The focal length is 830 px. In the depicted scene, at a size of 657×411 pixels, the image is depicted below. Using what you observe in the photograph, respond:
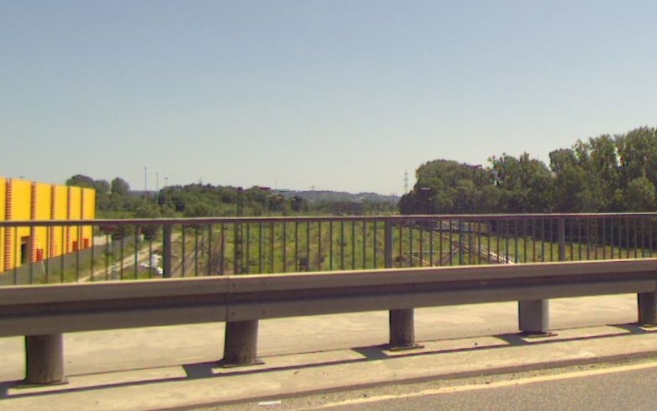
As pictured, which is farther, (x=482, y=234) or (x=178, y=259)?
(x=482, y=234)

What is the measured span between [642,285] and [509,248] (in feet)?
9.81

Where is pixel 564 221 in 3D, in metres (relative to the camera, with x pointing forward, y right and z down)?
(10.56, 3.08, 0.22)

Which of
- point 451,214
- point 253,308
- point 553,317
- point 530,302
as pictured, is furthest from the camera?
point 451,214

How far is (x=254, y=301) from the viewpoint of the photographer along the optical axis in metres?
6.15

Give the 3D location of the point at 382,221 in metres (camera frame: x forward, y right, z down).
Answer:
(9.71, 0.64, 0.19)

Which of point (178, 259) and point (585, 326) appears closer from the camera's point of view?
point (585, 326)

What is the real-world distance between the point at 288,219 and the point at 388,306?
3.08 m

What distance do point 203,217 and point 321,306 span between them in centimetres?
306

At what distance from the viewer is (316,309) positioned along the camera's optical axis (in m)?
6.28

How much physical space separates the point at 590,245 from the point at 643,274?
3.40 m

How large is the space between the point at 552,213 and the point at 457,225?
1419mm

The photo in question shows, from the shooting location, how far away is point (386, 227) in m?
9.88

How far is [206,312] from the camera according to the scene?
236 inches

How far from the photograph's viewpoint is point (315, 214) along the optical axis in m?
9.52

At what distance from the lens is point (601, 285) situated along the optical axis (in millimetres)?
7188

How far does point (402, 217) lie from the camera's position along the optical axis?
385 inches

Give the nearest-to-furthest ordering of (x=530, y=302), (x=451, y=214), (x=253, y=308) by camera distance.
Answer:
(x=253, y=308) < (x=530, y=302) < (x=451, y=214)

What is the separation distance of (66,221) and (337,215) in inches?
111

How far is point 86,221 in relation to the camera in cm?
862

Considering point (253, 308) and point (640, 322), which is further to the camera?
point (640, 322)

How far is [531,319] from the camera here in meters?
7.24

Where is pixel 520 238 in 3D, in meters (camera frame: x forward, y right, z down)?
(10.37, 2.45, 0.42)
